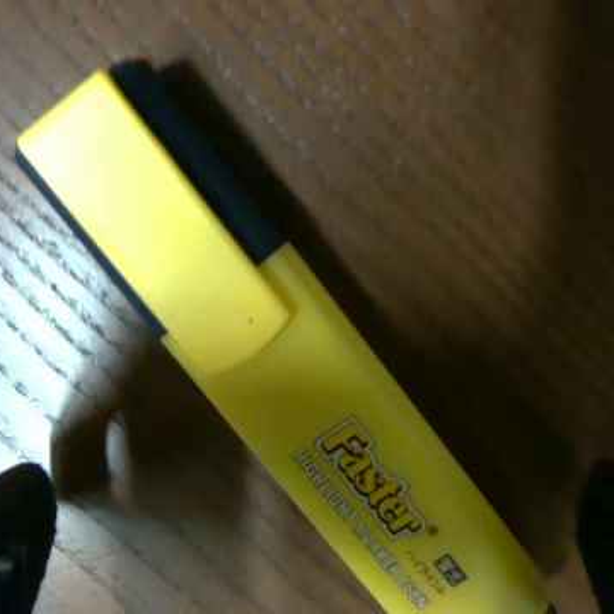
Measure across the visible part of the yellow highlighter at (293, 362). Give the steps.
Physical size ≈ 2.3 cm
Edge pixels: (226, 416), (347, 320)
Size in pixels = √((347 − 226)² + (416 − 320)²) = 154 px
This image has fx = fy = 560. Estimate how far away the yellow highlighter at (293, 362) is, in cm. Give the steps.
Depth = focal length × physical size ÷ size in pixels = 560 × 2.3 ÷ 154 = 8.4 cm
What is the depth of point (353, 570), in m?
0.090
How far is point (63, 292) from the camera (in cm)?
9.3
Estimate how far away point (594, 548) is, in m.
0.091
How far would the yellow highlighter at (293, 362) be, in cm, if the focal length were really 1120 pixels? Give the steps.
Depth = focal length × physical size ÷ size in pixels = 1120 × 2.3 ÷ 154 = 16.7 cm
